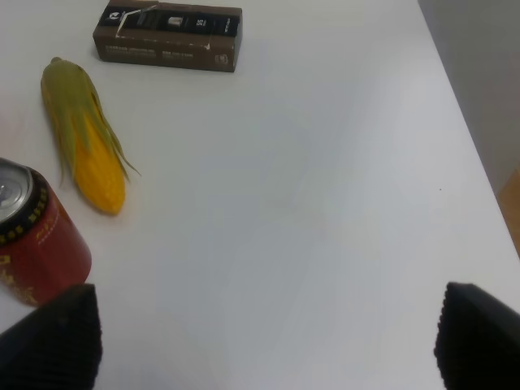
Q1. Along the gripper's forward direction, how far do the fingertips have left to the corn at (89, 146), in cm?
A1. About 30.8 cm.

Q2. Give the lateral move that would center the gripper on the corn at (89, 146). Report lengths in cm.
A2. Left by 14.8 cm.

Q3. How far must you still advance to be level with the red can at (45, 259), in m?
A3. About 0.172 m.

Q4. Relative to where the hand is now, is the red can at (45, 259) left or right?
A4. Left.

